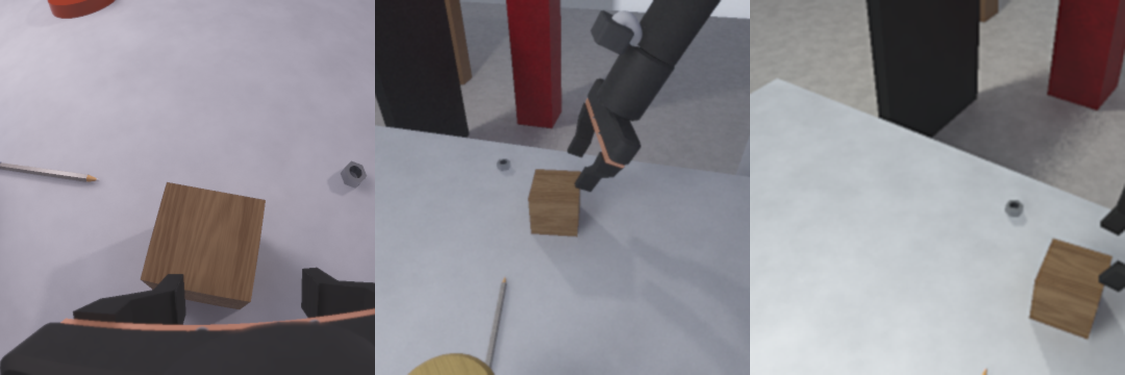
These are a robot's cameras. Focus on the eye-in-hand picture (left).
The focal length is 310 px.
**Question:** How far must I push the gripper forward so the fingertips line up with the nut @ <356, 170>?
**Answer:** I'd say 10.6 centimeters.

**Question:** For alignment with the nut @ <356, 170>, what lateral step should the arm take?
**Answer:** 10.8 centimeters to the right to line up with the nut @ <356, 170>.

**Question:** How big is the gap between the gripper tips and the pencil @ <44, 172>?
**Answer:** Looks like 20.1 centimeters.

